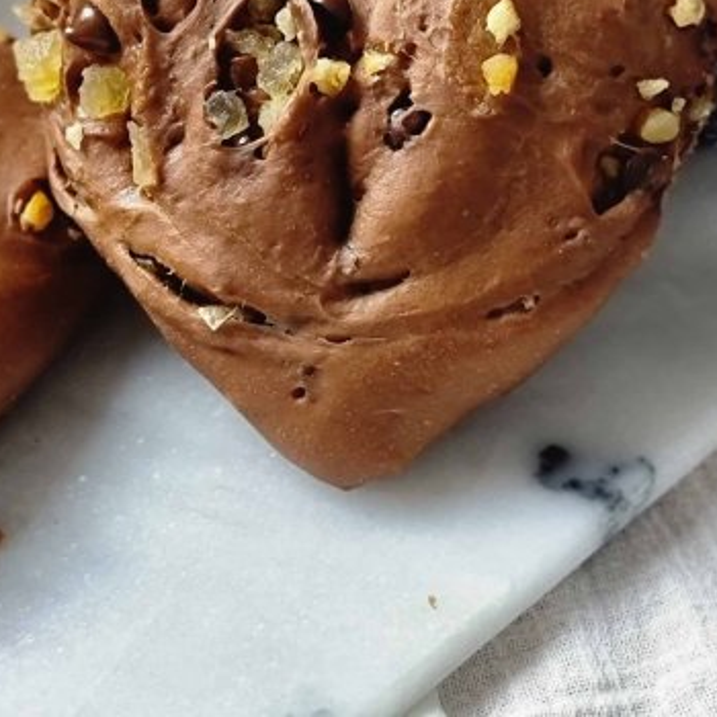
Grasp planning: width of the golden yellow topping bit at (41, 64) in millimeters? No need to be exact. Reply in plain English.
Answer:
About 7 millimetres, judging by the image.
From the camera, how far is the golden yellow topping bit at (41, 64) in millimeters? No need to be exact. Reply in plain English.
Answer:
Close to 412 millimetres.
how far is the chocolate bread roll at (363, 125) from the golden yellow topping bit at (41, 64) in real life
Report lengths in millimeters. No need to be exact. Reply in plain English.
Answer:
It comes to 52 millimetres.
